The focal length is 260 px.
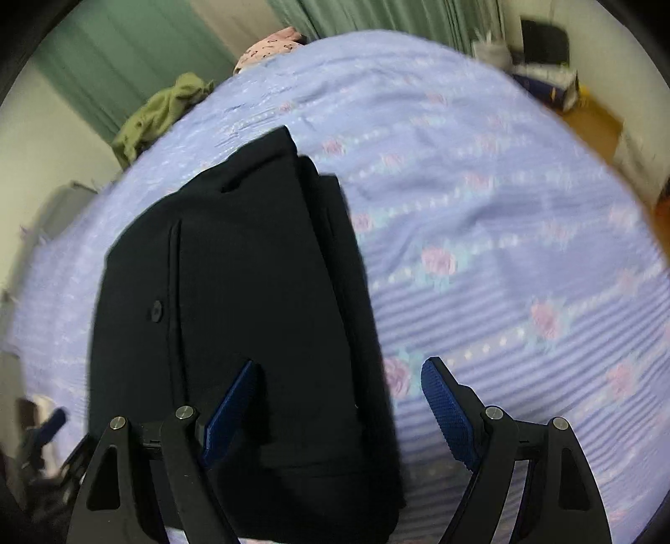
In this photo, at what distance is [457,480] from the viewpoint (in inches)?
3.25

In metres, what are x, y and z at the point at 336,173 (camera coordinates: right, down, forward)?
(-0.002, -0.091, 0.190)

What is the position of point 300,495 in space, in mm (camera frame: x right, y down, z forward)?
(-17, 87, 82)

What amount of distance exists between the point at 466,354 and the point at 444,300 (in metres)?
0.03

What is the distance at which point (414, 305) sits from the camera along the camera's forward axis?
0.416 ft

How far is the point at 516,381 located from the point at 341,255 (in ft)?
0.37

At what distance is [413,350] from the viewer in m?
0.12

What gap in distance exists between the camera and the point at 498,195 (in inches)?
5.42

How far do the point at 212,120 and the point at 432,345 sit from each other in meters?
0.58

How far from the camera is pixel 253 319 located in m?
0.12

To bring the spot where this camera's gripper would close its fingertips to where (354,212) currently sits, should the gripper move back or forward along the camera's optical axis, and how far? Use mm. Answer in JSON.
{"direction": "forward", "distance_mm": 36}

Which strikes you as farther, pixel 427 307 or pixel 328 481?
pixel 427 307

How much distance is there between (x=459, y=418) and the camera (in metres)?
0.07

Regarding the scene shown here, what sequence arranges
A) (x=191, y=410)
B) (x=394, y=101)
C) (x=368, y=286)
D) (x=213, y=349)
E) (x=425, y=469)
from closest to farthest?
1. (x=191, y=410)
2. (x=425, y=469)
3. (x=213, y=349)
4. (x=368, y=286)
5. (x=394, y=101)

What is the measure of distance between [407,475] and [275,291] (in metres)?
0.11

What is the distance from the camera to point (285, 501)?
81 millimetres

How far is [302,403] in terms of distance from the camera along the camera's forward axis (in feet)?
0.34

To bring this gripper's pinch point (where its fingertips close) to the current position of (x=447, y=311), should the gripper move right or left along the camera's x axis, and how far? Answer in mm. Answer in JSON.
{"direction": "right", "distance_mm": 52}

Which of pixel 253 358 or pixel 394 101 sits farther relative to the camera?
pixel 394 101

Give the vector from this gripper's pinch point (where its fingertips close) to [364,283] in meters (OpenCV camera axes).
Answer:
(0.012, -0.039, 0.008)

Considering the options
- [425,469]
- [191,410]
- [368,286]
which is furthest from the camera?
[368,286]

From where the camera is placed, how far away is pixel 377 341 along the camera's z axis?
0.12m

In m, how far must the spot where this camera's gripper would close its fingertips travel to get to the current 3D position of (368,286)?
0.04

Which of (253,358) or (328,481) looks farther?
(253,358)

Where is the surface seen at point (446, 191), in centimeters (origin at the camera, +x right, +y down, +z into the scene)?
(7.0, -6.4, 15.1)

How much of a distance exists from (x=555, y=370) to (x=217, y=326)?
0.17m

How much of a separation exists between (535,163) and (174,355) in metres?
0.28
